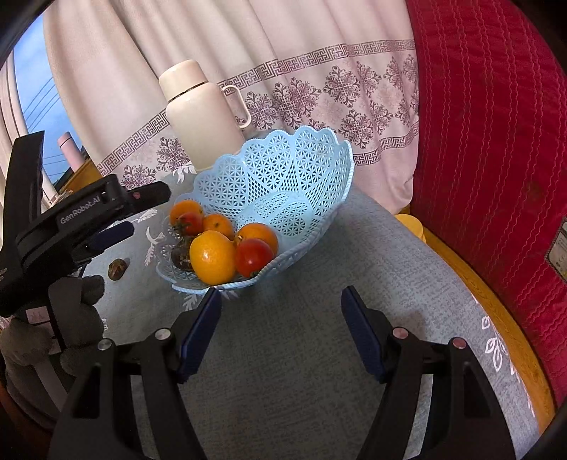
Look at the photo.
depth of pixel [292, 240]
Close to 20.1 cm.

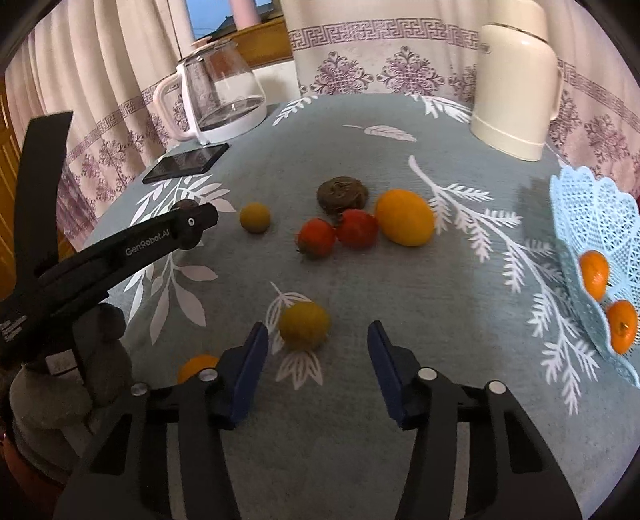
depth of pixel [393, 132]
Close to 27.8 cm.

